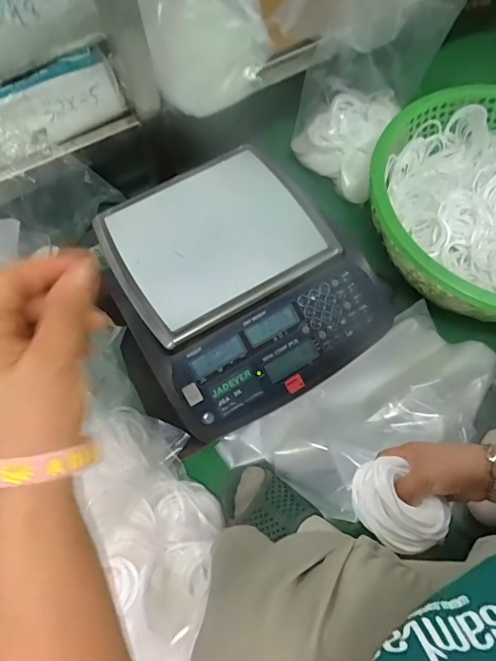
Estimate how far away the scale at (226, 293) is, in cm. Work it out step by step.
Endpoints: (131, 380), (369, 265)
True size ~ 38.3 cm
Apparent size = sqrt((369 - 131)**2 + (380 - 265)**2) = 264 px
Focal length ~ 440 px
Distance = focal length * true size / apparent size = 440 * 38.3 / 264 = 63.8 cm
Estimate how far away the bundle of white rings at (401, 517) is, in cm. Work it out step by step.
Endpoints: (359, 467), (438, 543)
True size ~ 10.8 cm
Apparent size = sqrt((438 - 359)**2 + (543 - 467)**2) = 110 px
Distance = focal length * true size / apparent size = 440 * 10.8 / 110 = 43.2 cm
